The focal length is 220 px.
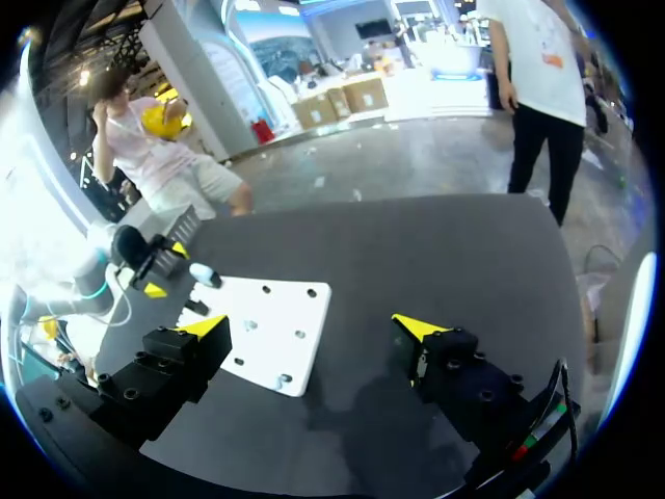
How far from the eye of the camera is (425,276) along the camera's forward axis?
262mm

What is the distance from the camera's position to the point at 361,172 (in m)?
1.823

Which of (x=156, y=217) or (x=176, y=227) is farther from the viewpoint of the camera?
(x=156, y=217)

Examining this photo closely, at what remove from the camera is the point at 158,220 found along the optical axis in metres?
0.703

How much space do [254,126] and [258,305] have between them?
11.351 ft

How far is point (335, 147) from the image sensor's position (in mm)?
2374

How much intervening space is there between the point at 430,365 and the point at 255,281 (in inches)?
13.18

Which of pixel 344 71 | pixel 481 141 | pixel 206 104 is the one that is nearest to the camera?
pixel 481 141

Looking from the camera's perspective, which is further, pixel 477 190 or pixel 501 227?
pixel 477 190

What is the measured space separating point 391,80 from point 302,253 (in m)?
3.831

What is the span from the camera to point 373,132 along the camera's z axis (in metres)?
2.298

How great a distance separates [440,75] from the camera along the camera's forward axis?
250.2 centimetres

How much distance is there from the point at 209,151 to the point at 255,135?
0.856 meters

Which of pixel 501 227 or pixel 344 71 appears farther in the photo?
pixel 344 71

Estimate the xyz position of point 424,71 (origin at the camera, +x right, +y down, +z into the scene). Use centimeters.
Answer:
(180.0, -294.8, 259.2)

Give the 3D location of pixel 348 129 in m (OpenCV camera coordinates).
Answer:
(0.386, -1.506, 2.639)

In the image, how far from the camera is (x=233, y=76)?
2.385 meters

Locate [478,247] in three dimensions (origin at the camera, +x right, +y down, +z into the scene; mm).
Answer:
(221, 7, 249)

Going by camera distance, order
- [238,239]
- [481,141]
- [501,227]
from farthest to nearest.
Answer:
[481,141], [238,239], [501,227]

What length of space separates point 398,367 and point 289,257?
0.250 m

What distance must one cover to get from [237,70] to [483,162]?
3.409 meters

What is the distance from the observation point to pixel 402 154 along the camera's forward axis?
69.89 inches

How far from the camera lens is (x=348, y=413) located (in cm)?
18.5
